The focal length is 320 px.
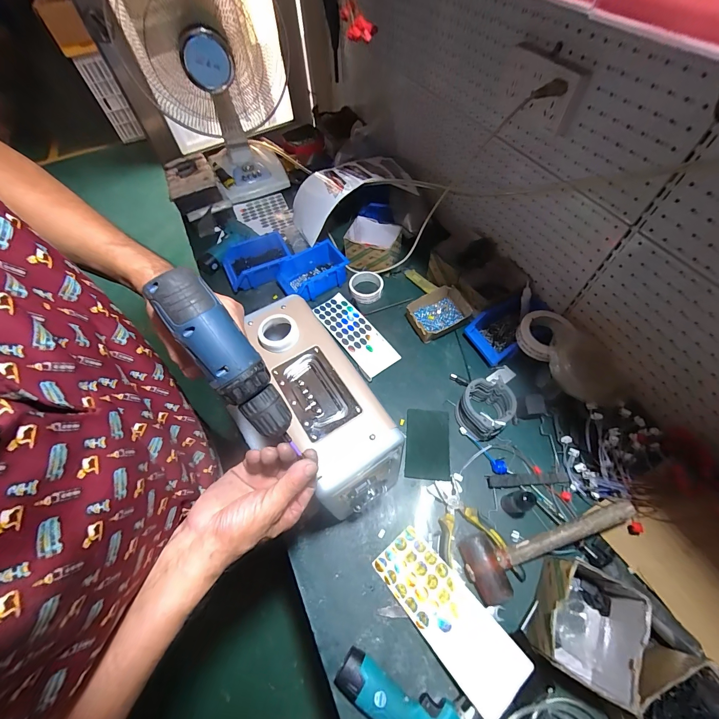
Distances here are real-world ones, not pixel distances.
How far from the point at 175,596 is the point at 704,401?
0.800 metres

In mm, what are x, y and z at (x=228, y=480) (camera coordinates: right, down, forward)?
(-141, 129, 346)

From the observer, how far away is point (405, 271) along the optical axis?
93.7cm

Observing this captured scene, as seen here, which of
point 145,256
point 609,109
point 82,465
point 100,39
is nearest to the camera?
point 82,465

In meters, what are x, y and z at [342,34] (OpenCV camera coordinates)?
(-0.052, -1.013, 1.004)

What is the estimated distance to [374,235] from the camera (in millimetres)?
936

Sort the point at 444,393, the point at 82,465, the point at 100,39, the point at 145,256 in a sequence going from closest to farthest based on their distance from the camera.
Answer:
the point at 82,465, the point at 145,256, the point at 444,393, the point at 100,39

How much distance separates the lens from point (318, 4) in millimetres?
1049

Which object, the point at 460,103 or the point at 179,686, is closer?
the point at 460,103

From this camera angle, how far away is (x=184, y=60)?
0.765 meters

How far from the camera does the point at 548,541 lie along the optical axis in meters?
0.526

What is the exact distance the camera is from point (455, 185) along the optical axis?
89.2cm

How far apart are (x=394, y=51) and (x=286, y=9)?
0.660 metres

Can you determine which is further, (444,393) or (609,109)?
(444,393)

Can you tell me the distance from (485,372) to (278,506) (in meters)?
0.595

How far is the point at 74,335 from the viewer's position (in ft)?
0.768

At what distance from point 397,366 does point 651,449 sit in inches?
19.99

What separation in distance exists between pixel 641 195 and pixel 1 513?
2.629 feet

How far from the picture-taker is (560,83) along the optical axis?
1.745 ft

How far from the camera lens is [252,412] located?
0.311m

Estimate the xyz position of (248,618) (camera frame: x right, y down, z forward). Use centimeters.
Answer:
(-37.7, 88.0, 109.7)

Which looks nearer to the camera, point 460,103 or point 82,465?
point 82,465

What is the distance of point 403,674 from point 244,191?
1.310 metres
